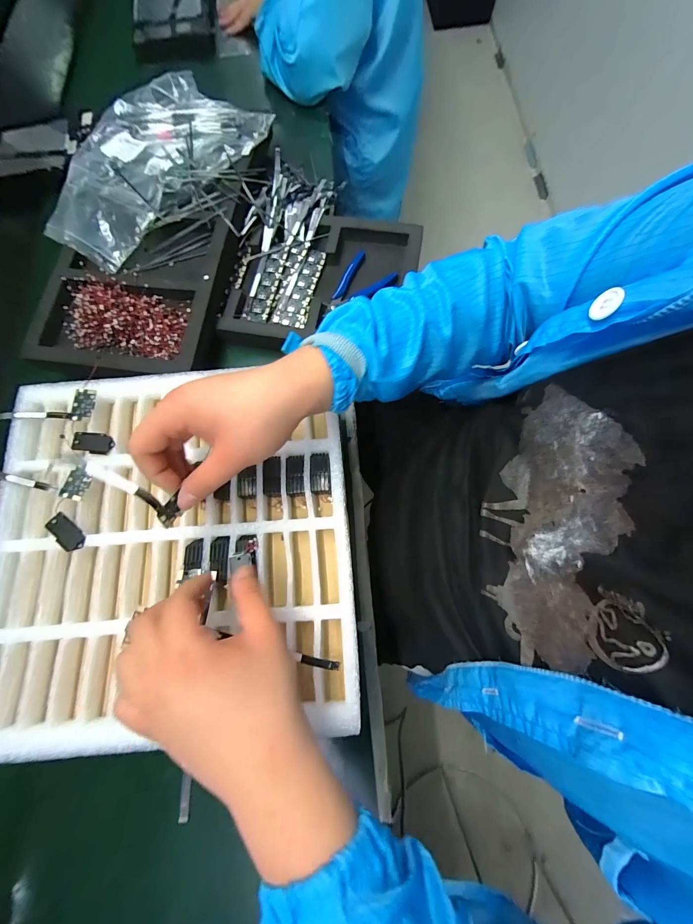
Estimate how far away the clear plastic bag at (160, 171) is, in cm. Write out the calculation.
Edge pixels: (190, 72), (79, 254)
Physical size ~ 30.3 cm
Size in the image = sqrt((190 - 79)**2 + (254 - 72)**2) = 213 px
Focal length ~ 340 px
Distance = focal length * physical size / size in the image = 340 * 30.3 / 213 = 48.4 cm
